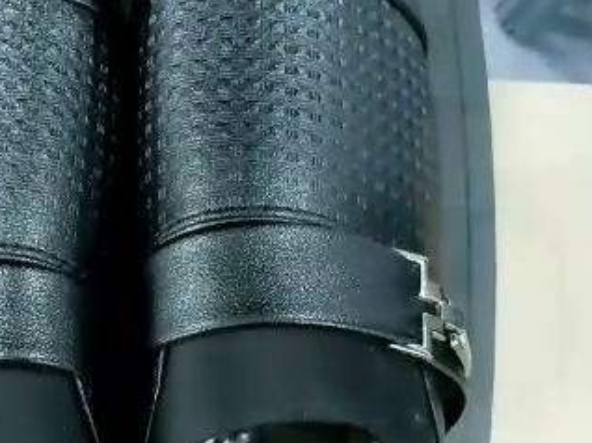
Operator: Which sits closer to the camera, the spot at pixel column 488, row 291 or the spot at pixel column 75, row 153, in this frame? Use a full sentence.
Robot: Of the two, the spot at pixel column 488, row 291 and the spot at pixel column 75, row 153, the one nearest the camera is the spot at pixel column 75, row 153.
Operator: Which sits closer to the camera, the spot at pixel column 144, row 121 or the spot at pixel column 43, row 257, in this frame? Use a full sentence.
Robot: Of the two, the spot at pixel column 144, row 121 and the spot at pixel column 43, row 257, the one nearest the camera is the spot at pixel column 43, row 257.
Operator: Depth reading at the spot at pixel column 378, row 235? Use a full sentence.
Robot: The photo places the spot at pixel column 378, row 235 at a depth of 13.0 centimeters.
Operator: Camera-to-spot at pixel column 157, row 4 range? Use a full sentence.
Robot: Seen from the camera, the spot at pixel column 157, row 4 lies at a depth of 15.0 centimeters.
